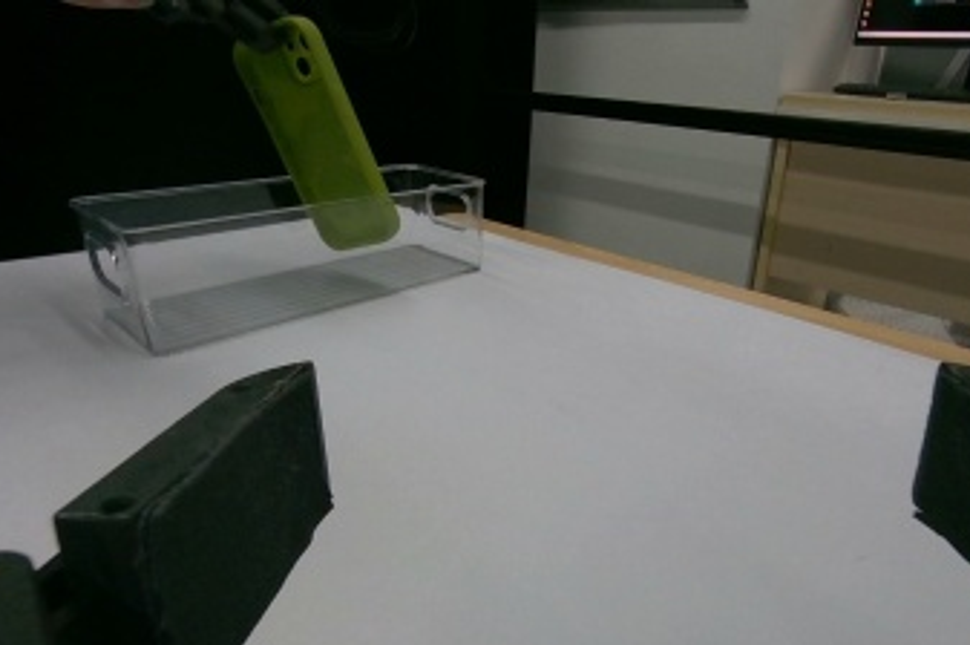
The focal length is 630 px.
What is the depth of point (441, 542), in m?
0.229
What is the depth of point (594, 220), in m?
1.796
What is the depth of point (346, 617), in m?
0.198
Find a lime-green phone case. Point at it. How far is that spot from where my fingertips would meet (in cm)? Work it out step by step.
Where the fingertips would meet: pixel (611, 393), depth ≈ 11.2 cm
Lime-green phone case: pixel (292, 79), depth ≈ 41.8 cm
Forward = object depth - fingertip depth = 41.8 - 11.2 = 30.6 cm
Right of the fingertips ≈ -19.0 cm
Down from the fingertips ≈ -18.8 cm
Distance = sqrt(forward^2 + right^2 + down^2) = sqrt(30.6^2 + (-19.0)^2 + (-18.8)^2) = 40.6 cm
